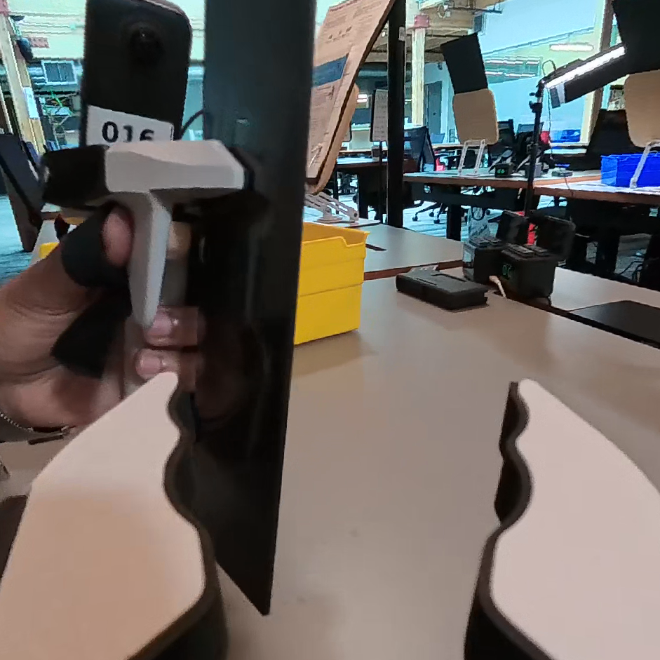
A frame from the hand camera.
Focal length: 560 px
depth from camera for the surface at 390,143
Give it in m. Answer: 1.763 m.
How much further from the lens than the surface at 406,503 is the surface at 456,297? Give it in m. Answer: 0.365 m behind.
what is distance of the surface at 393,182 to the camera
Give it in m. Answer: Looks like 1.794 m.
